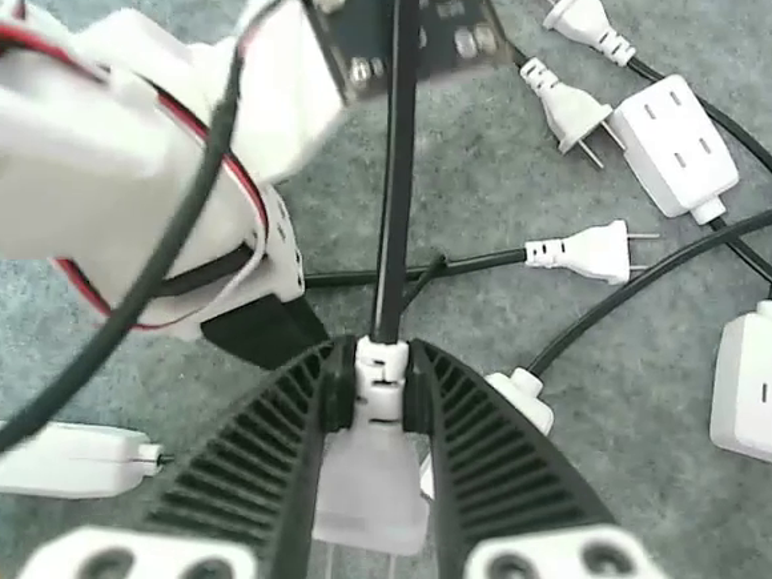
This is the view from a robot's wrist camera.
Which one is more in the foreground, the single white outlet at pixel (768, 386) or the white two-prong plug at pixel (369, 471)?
The white two-prong plug.
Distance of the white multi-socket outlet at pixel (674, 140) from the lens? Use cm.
23.0 centimetres.
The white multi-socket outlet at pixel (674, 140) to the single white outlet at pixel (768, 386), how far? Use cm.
9.6 centimetres.
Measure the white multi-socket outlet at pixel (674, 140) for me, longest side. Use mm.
58 millimetres.
